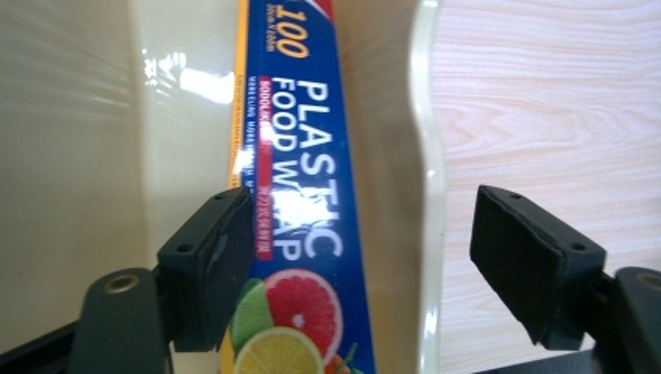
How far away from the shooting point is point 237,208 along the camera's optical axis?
89 mm

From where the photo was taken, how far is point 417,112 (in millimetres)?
135

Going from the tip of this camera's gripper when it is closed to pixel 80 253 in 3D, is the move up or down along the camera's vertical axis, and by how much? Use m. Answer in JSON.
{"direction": "down", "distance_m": 0.025}

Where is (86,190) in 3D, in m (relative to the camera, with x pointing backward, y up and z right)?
(-0.169, -0.002, -0.122)

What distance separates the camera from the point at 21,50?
0.13 metres

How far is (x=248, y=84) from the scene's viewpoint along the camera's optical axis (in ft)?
0.50

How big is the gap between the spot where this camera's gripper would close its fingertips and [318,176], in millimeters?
43

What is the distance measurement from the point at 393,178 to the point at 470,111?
0.606 feet

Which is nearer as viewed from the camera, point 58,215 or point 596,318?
point 596,318

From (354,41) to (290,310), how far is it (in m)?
0.15

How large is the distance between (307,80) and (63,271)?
0.455ft

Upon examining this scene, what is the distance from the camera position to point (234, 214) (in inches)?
3.38

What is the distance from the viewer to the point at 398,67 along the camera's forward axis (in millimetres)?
144

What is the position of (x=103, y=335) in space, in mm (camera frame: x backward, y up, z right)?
(-53, -24, -36)

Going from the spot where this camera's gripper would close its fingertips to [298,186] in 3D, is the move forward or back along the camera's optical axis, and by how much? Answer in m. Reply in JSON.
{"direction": "forward", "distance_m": 0.032}

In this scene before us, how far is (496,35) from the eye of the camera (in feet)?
0.96

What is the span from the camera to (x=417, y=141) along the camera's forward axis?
0.439ft

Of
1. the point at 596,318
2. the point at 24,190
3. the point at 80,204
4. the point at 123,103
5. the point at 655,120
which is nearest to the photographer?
the point at 596,318

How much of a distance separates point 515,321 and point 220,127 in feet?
1.11

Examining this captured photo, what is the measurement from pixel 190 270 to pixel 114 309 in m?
0.01

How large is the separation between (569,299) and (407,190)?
0.07m

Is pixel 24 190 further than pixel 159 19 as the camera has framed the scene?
No

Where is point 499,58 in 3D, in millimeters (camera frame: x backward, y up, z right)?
(-296, 113, 151)

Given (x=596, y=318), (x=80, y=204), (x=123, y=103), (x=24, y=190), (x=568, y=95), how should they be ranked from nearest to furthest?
1. (x=596, y=318)
2. (x=24, y=190)
3. (x=80, y=204)
4. (x=123, y=103)
5. (x=568, y=95)

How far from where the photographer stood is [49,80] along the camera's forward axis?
0.14 m

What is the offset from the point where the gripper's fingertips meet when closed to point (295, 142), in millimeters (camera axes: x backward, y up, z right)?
(-37, 26, -25)

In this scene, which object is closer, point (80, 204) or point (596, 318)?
point (596, 318)
